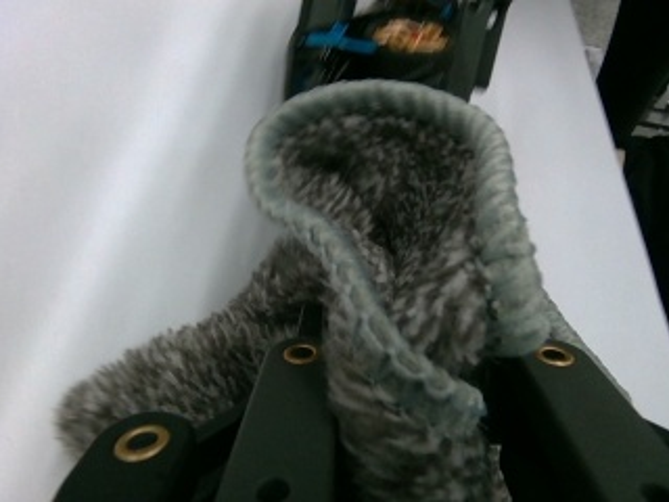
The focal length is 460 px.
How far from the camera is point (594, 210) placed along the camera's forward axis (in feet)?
0.645

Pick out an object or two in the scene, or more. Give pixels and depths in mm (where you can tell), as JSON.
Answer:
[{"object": "pale lilac table cover", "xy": [74, 189], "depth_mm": 181}, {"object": "shaggy grey microfibre cloth", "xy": [408, 252]}]

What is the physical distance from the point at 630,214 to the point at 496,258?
16.7 centimetres

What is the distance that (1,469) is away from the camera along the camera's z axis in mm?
132

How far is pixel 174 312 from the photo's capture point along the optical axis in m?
0.159

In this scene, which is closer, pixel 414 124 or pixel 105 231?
pixel 414 124

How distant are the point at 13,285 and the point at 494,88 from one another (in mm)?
227

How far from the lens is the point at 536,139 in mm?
216

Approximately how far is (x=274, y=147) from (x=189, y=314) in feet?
0.284

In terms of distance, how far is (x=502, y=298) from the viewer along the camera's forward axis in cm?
7.1

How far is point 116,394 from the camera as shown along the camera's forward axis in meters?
0.121

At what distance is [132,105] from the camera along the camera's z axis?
20.5 cm

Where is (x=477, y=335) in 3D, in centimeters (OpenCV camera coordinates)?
(2.2, 1.3, 6.9)

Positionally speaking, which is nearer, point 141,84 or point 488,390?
point 488,390

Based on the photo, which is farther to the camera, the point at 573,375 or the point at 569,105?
the point at 569,105

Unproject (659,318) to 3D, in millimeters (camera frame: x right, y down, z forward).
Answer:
(129, 27, 172)

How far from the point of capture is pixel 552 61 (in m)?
0.248
